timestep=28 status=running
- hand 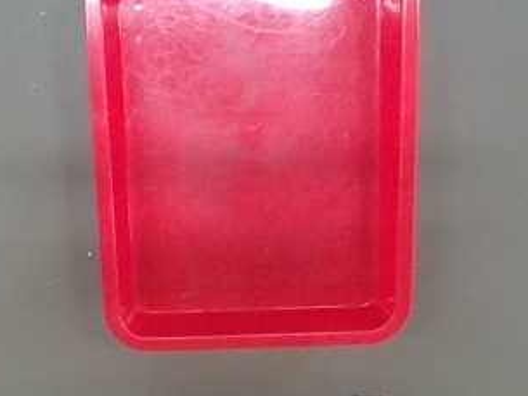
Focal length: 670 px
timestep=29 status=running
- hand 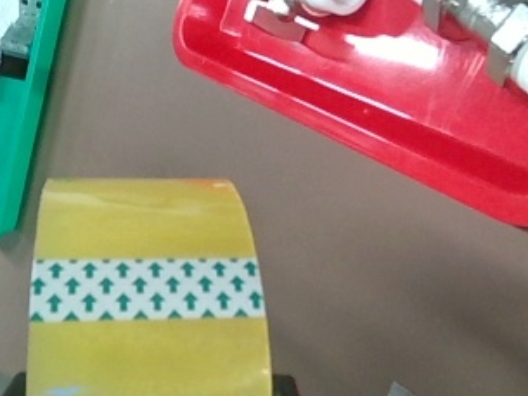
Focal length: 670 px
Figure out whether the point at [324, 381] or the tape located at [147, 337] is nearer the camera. the tape located at [147, 337]
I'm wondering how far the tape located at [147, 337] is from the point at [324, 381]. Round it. 29 cm
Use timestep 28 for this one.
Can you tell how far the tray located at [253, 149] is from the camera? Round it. 58 cm
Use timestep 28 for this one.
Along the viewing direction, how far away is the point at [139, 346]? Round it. 58 cm
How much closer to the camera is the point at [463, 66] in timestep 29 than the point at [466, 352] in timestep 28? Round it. 28 cm
